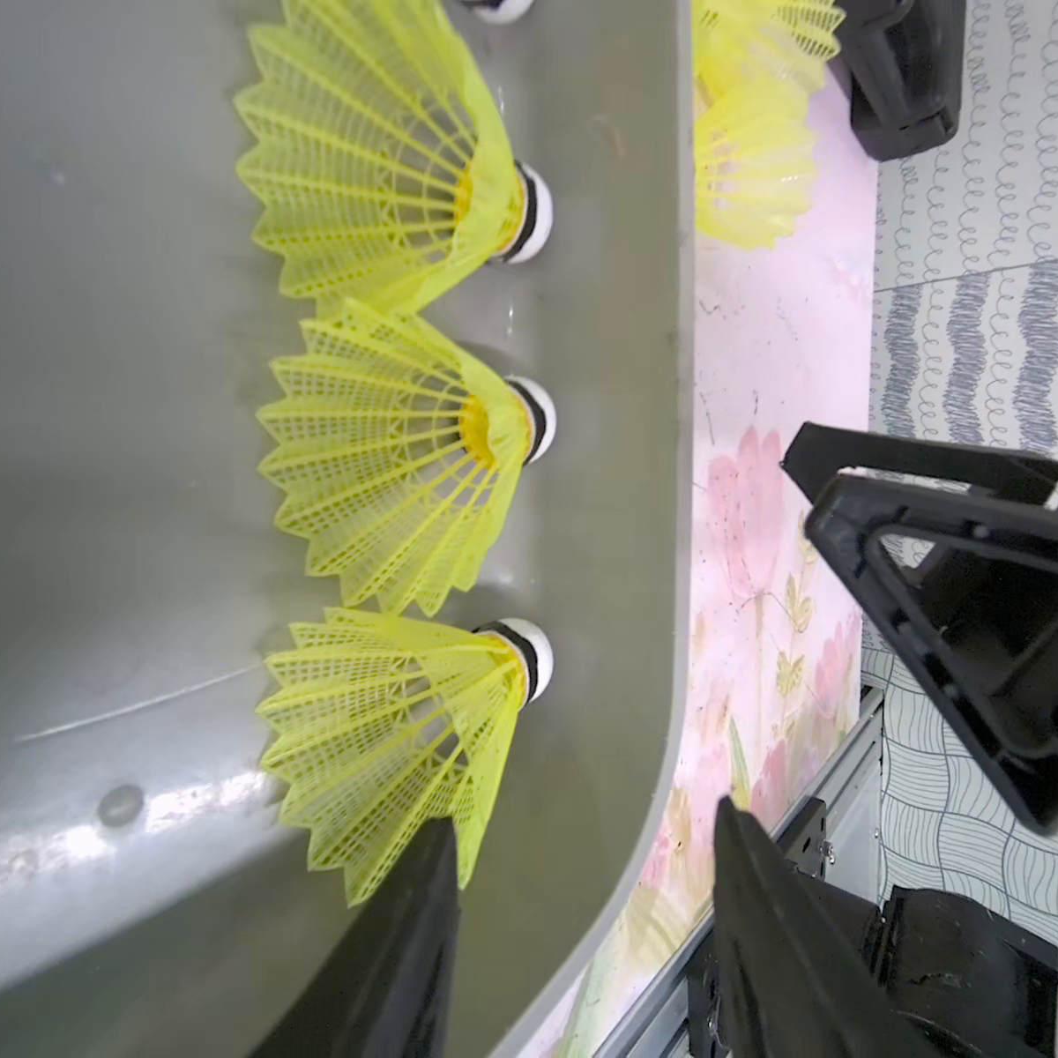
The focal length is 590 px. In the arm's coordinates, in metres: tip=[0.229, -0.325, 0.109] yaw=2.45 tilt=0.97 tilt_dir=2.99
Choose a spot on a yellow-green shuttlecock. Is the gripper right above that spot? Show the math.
Yellow-green shuttlecock: pixel (391, 714)
Spot straight below the gripper: (315, 722)
Error right in the image ~ 0.020 m
Error up in the image ~ -0.003 m
Image right, in the arm's axes = (cos(yaw), sin(yaw)) = (cos(2.45), sin(2.45)) = (-0.770, 0.638)
Image up, in the arm's axes = (-sin(yaw), cos(yaw)) = (-0.638, -0.770)
Move = error right * image right + error up * image up = 0.020 * (-0.770, 0.638) + (-0.003) * (-0.638, -0.770) = (-0.013, 0.015) m
Target = tip + move = (0.229, -0.325) + (-0.013, 0.015) = (0.216, -0.310) m
Length of the move = sqrt((-0.013)**2 + 0.015**2) = 0.01985 m
Lined up (within 0.02 m)? 0.01985 < 0.02, so yes
